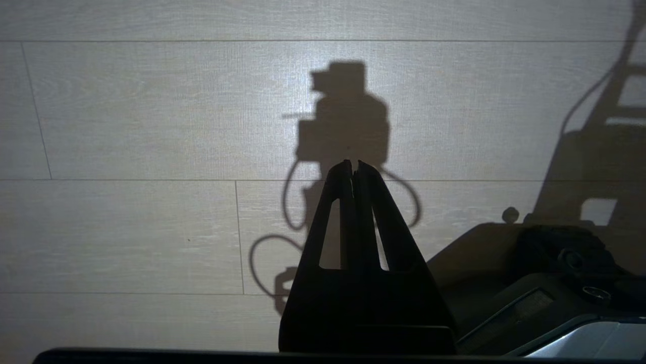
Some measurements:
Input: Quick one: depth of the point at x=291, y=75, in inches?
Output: 18.0 in
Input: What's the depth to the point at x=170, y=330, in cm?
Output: 56.8 cm
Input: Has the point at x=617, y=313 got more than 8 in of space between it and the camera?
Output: yes
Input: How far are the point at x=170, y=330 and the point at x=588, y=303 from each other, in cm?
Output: 59.6 cm
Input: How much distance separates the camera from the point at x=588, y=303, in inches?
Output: 11.4 in
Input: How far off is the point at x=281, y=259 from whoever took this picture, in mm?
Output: 529 mm
